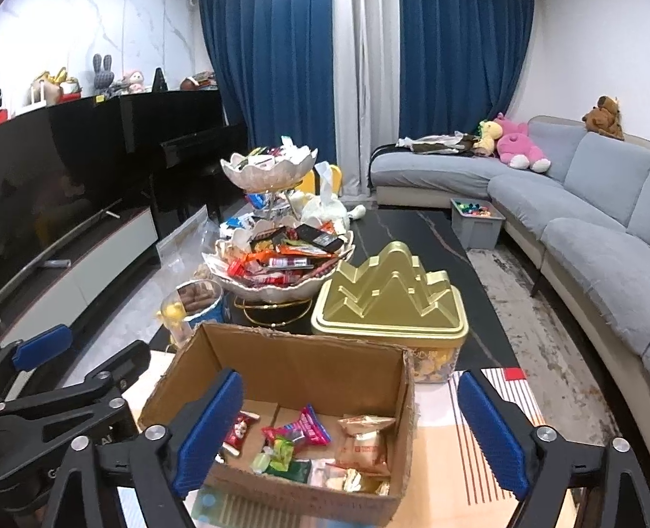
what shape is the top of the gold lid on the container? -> It has a raised zigzag shape with peaks, a bit like a crown.
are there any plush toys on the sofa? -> Yes, there are.
Could you estimate how far the open cardboard box at (x=298, y=364) is from the camera in centimetres? Spell it out. -> Thirty-one centimetres
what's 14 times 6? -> 14 times 6 is 84.
Distance of the gold packet at (x=364, y=446) from the lens in centimetres? Spell it out. -> Twenty-seven centimetres
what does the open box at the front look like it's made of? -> It looks like brown cardboard.
